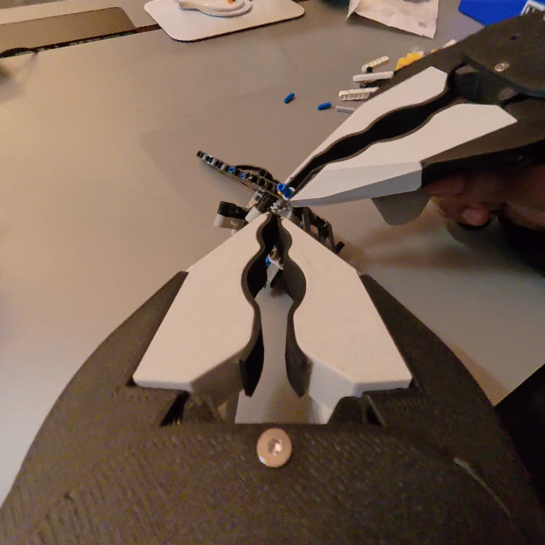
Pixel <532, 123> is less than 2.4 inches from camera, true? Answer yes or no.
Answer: No
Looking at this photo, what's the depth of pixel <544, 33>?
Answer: 4.9 inches
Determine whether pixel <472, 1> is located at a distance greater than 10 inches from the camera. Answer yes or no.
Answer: Yes
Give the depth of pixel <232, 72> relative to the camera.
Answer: 13.8 inches
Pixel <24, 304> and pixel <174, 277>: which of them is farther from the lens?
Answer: Pixel <24, 304>
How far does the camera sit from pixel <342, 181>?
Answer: 5.4 inches
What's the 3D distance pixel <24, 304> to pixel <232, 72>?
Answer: 13.1 inches
